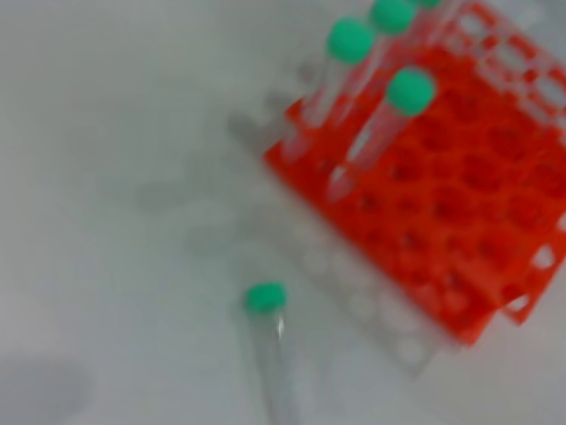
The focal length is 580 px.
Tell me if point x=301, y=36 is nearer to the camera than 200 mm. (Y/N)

N.

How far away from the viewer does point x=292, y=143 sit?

About 343 mm.

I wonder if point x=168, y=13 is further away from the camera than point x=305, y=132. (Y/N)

Y.

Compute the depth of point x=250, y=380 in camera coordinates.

About 300 mm.

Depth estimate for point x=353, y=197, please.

About 341 mm.

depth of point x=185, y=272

About 316 mm.

